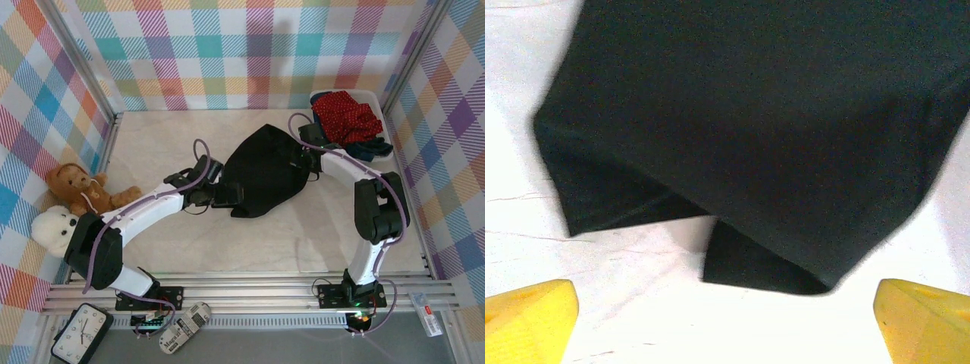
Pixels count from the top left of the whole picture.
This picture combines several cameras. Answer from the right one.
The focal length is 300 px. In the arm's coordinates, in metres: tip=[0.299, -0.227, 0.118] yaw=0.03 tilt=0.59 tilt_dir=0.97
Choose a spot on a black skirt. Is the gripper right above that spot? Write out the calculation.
Black skirt: pixel (773, 114)
Going straight down, the gripper lands at: (666, 242)
Error right in the picture ≈ 0.061 m
Error up in the picture ≈ 0.079 m
Picture right, in the arm's axes = (cos(yaw), sin(yaw)) = (cos(0.03), sin(0.03)) = (1.000, 0.030)
Picture up, in the arm's axes = (-sin(yaw), cos(yaw)) = (-0.030, 1.000)
Move = error right × picture right + error up × picture up = 0.061 × (1.000, 0.030) + 0.079 × (-0.030, 1.000) = (0.059, 0.081) m
Goal = tip + move = (0.299, -0.227) + (0.059, 0.081) = (0.358, -0.146) m
Length of the move = √(0.059² + 0.081²) = 0.100 m
Lined up (within 0.02 m)? 0.100 ≥ 0.02, so no
